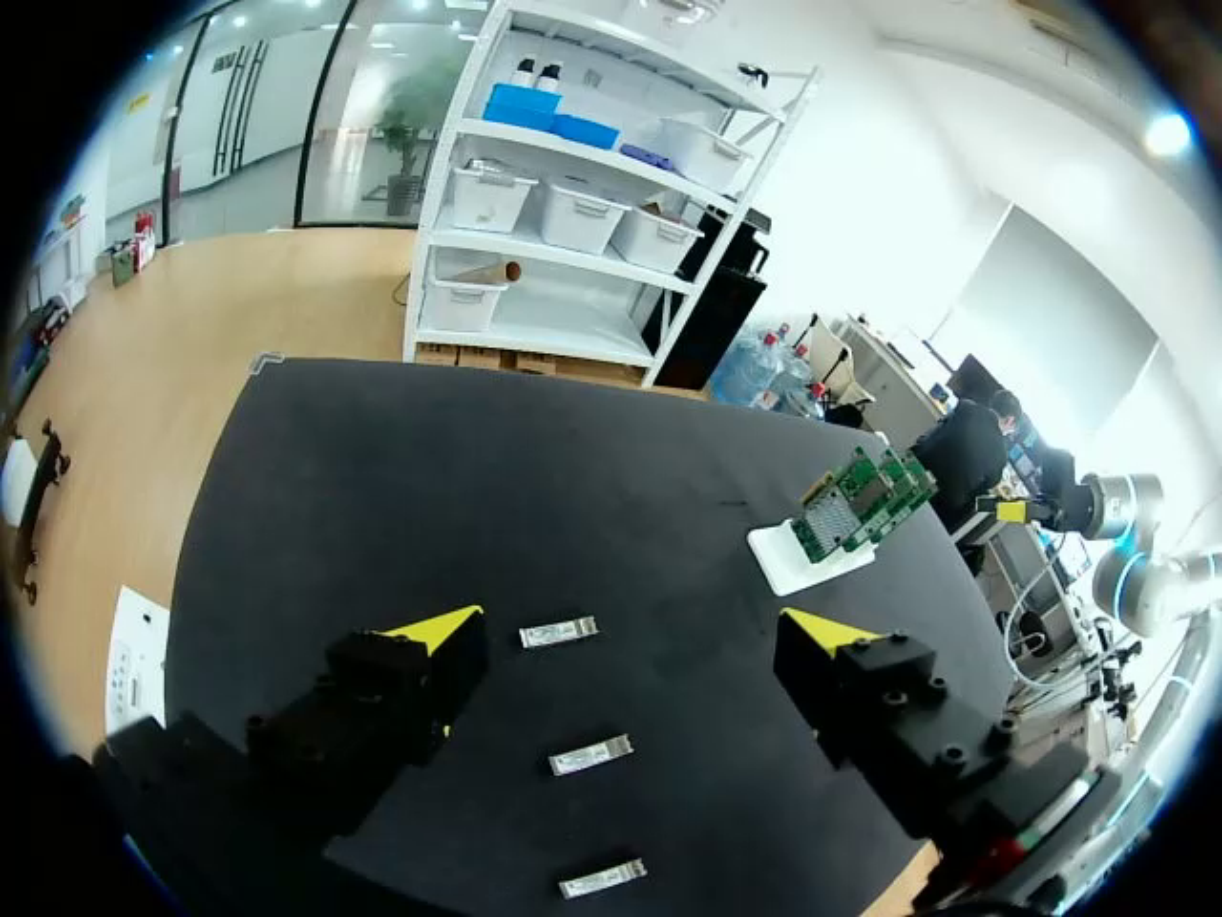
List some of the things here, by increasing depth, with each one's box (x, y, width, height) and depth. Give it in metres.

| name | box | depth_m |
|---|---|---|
| white plastic stand | [747, 520, 127, 76] | 0.413 |
| blue plastic bin | [550, 115, 71, 34] | 0.954 |
| white storage bin | [453, 166, 85, 67] | 1.072 |
| white metal shelf | [456, 118, 281, 94] | 1.093 |
| white storage bin | [659, 118, 93, 75] | 1.168 |
| white storage bin | [540, 178, 90, 76] | 1.212 |
| white metal shelf | [430, 206, 263, 88] | 1.216 |
| cardboard tube | [449, 262, 72, 23] | 1.264 |
| white storage bin | [422, 269, 86, 63] | 1.294 |
| white storage bin | [611, 208, 94, 65] | 1.362 |
| white metal shelf | [416, 285, 237, 82] | 1.632 |

